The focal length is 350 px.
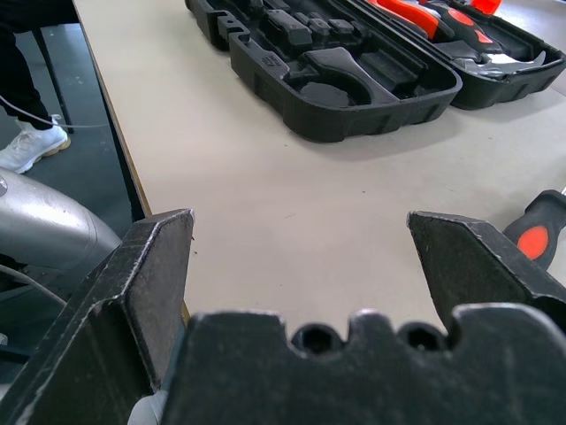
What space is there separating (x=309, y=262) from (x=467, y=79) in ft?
0.677

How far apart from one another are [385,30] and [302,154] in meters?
0.166

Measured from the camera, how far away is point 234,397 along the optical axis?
40mm

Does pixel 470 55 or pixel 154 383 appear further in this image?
pixel 470 55

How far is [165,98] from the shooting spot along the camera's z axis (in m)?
0.218

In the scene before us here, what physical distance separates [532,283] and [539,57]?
12.69 inches

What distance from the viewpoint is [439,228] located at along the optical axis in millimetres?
85

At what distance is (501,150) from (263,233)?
0.179 meters

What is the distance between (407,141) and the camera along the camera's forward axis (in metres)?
0.225

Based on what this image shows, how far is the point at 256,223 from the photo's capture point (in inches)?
6.35

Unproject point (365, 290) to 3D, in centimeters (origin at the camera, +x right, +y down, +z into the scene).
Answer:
(3.6, 3.5, 14.5)

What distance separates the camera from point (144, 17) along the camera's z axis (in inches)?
11.51

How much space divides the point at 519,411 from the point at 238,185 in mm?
150

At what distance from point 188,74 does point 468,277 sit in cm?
22.2

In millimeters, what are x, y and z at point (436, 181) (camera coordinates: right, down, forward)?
(90, -15, 200)

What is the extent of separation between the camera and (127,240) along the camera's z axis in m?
0.071

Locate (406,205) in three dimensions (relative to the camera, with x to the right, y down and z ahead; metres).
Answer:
(0.067, -0.001, 0.183)

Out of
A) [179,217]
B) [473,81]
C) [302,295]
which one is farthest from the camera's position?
[473,81]

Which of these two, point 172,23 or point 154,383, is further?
point 172,23

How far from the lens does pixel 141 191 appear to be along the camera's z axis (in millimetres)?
169

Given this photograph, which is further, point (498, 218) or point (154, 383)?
point (498, 218)

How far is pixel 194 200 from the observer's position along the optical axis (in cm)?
16.6

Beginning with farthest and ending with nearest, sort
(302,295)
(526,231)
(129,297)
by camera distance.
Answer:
1. (526,231)
2. (302,295)
3. (129,297)
